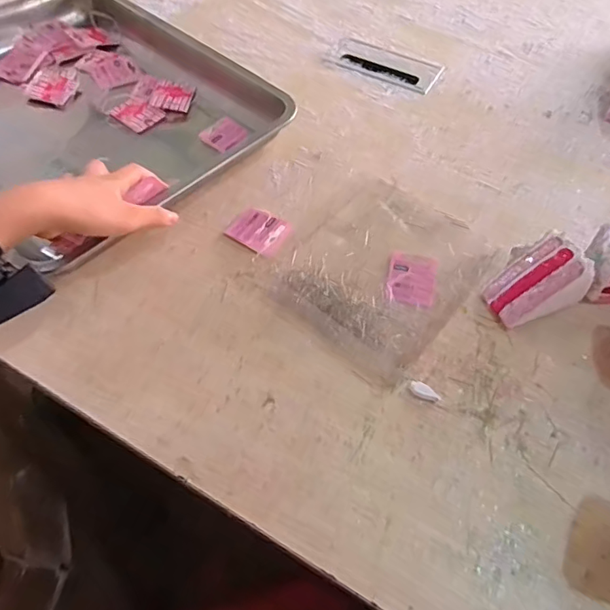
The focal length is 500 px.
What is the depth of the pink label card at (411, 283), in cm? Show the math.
Endpoints: (413, 255), (413, 307)
Physical size ≈ 5.1 cm
Size in the image = 307 − 255 = 52 px
Distance = focal length × physical size ÷ size in the image = 500 × 5.1 ÷ 52 = 49.0 cm
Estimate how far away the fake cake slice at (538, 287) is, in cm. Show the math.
Endpoints: (486, 308), (591, 260)
Physical size ≈ 10.5 cm
Size in the image = √((591 − 486)² + (308 − 260)²) = 115 px
Distance = focal length × physical size ÷ size in the image = 500 × 10.5 ÷ 115 = 45.7 cm
